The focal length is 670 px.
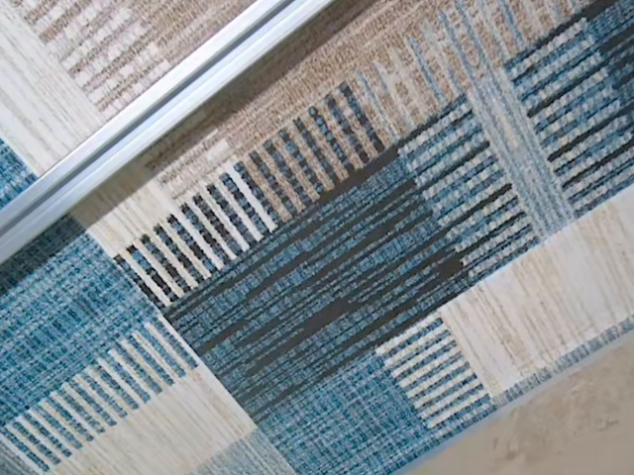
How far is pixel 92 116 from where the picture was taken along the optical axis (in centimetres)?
56.2

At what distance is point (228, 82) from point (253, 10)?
4.9cm

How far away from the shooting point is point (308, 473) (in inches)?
26.61

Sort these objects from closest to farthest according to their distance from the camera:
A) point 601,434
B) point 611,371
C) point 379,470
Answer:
1. point 601,434
2. point 611,371
3. point 379,470

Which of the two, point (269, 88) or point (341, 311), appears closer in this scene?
point (269, 88)

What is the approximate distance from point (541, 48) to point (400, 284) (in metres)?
0.215

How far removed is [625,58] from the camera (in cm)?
54.9

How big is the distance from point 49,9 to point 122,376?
0.296m

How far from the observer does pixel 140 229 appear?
59.7 centimetres

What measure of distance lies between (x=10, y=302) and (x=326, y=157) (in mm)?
306

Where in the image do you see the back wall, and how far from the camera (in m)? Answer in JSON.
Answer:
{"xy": [356, 241], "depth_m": 0.602}

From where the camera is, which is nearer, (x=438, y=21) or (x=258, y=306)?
(x=438, y=21)

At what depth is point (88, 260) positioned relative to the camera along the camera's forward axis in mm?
607

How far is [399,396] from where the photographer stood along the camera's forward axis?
647 mm

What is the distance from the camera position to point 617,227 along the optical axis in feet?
1.944

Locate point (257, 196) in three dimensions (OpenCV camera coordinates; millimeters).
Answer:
(-48, -28, 589)

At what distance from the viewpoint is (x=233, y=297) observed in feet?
2.030

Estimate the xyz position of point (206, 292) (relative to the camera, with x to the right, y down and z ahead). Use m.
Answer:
(-0.098, 0.051, 0.617)
